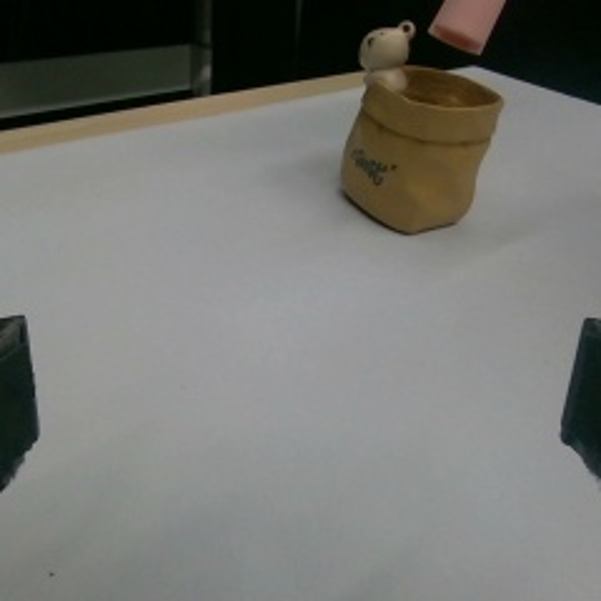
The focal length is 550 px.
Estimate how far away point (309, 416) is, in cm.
21.3
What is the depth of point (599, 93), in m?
0.707
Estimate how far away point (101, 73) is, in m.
1.749
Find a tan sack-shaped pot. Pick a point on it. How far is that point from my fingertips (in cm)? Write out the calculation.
Where the fingertips would meet: at (296, 336), depth ≈ 11.4 cm
Tan sack-shaped pot: at (416, 143), depth ≈ 29.3 cm
Forward = object depth − fingertip depth = 29.3 − 11.4 = 17.9 cm
Right of the fingertips ≈ 8.0 cm
Down from the fingertips ≈ -9.2 cm
Straight-line distance = √(forward² + right² + down²) = √(17.9² + 8.0² + (-9.2)²) = 21.7 cm
